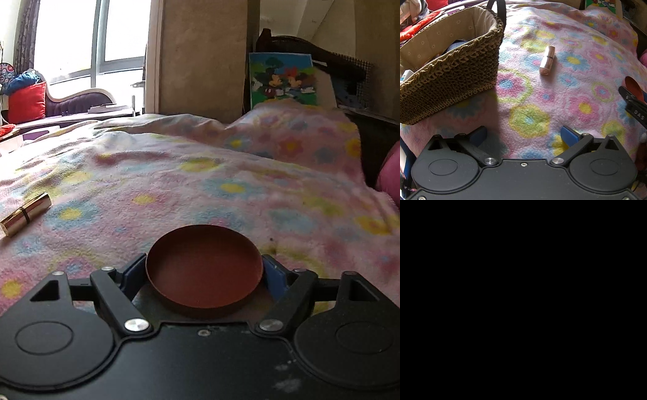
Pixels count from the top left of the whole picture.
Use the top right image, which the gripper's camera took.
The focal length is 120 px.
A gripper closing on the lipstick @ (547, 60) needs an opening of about 19 millimeters.
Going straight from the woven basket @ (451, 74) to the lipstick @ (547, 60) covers 153 millimeters.
